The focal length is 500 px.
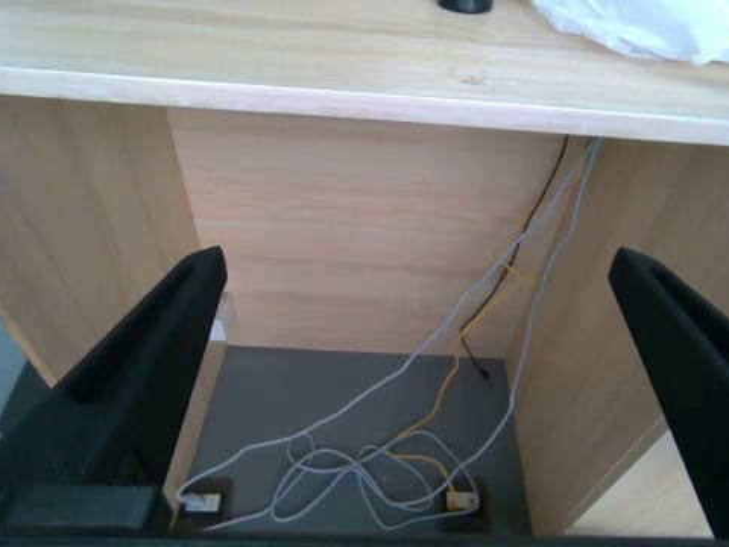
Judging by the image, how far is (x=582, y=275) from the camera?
0.898 m

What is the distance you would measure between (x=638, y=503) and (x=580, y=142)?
2.013 feet

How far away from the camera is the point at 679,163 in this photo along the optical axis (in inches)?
25.44

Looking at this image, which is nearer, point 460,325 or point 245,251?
point 245,251

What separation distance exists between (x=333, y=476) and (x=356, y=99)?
100.8 centimetres

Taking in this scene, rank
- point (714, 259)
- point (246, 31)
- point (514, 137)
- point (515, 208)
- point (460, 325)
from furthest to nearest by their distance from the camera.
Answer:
point (460, 325) > point (515, 208) > point (514, 137) > point (714, 259) > point (246, 31)

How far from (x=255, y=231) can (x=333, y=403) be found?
0.470 m

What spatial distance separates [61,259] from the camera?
2.068 ft

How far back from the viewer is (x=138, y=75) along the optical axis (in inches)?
12.46

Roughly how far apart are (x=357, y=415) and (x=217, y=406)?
1.113 ft

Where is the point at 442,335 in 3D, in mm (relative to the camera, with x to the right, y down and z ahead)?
(204, 157, 1284)

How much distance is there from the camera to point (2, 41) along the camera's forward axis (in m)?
0.349

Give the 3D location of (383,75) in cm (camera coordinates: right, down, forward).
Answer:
(1.4, -12.9, 33.3)

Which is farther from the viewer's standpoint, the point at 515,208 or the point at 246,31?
the point at 515,208

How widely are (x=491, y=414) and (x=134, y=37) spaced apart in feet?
3.678

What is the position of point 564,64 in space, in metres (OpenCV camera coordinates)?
(0.147, -0.153, 0.367)

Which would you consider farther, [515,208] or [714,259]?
[515,208]

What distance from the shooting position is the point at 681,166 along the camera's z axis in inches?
25.26

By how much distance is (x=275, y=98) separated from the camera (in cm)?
31.2

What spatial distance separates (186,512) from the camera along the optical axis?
3.564ft

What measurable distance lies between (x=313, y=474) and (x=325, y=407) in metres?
0.162

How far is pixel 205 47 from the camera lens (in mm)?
355

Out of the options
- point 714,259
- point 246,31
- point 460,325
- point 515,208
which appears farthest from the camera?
point 460,325
